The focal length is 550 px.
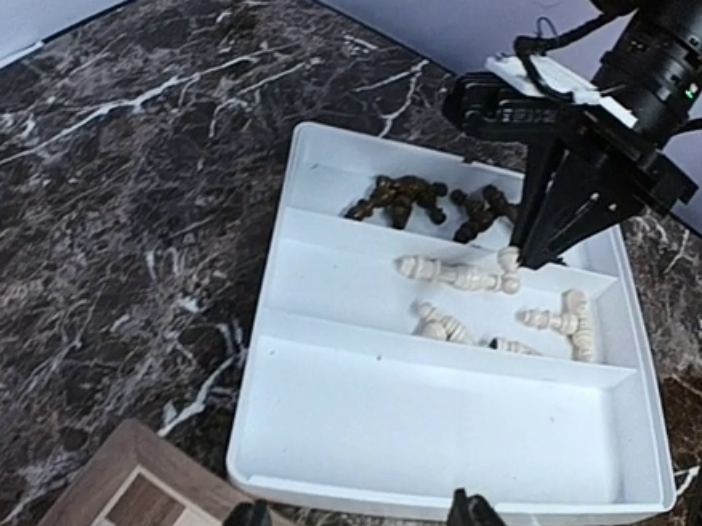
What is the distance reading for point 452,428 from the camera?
331 millimetres

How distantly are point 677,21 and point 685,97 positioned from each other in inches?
1.60

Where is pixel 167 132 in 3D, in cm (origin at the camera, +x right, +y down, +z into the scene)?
(-15.2, -10.7, 42.9)

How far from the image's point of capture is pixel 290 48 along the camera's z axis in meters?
0.54

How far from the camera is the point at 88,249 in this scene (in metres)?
0.35

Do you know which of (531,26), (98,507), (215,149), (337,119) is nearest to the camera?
(98,507)

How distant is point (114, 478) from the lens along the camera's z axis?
9.83 inches

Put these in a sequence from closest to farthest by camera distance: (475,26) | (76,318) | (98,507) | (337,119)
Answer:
(98,507), (76,318), (337,119), (475,26)

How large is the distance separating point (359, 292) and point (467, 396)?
101 millimetres

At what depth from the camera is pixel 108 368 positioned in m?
0.31

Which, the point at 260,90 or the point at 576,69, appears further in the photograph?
the point at 576,69

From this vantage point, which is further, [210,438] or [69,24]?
[69,24]

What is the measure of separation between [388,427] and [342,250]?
131 mm

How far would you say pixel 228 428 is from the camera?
0.30 meters

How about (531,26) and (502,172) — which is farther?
(531,26)

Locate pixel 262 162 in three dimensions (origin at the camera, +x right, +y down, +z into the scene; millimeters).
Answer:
(-71, -80, 430)

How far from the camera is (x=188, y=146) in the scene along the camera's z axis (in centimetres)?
42.4

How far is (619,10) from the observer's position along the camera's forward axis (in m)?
0.25

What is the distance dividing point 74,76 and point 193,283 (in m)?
0.26

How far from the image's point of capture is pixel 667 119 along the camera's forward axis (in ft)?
0.83

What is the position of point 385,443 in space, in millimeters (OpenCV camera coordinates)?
(20, 107, 316)

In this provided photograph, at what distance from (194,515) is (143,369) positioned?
10.1cm

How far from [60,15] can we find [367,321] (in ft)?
1.52
